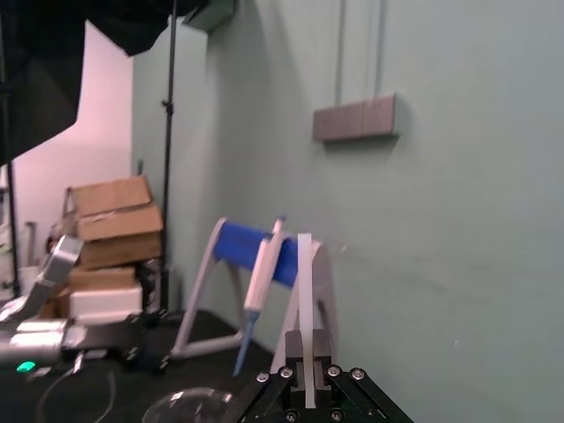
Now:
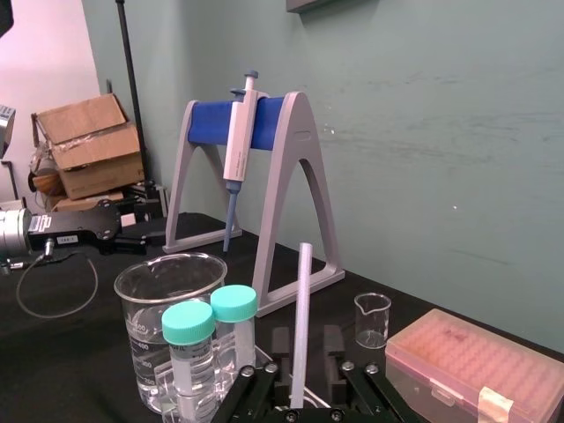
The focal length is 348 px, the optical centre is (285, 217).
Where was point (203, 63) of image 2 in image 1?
[231, 164]
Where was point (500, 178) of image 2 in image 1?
[500, 322]
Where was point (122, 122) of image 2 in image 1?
[147, 201]
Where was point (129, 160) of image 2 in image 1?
[147, 238]
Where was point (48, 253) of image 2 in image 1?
[77, 367]
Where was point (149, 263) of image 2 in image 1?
[171, 398]
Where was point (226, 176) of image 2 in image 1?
[247, 304]
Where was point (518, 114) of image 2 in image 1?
[516, 266]
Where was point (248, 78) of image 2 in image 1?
[278, 220]
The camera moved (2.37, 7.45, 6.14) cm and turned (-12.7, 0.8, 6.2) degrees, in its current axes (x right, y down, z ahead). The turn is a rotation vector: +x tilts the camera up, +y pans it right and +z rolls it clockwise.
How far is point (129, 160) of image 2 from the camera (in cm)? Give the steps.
In image 1: (147, 238)
Lens distortion: small
Without the rotation = (147, 238) rotated by (12.7, -0.8, -6.2) degrees = (139, 176)
Disparity in y = 176 − 160 = 16 px
Pixels from centre = 176 − 217 = -41 px
Depth = (focal length × move down − pixels from centre × move ahead) / disparity = (348 × 7.45 − (-41) × 6.14) / 16 = (2592.6 − (-251.74)) / 16 = 2844.34 / 16 = 177.8 cm
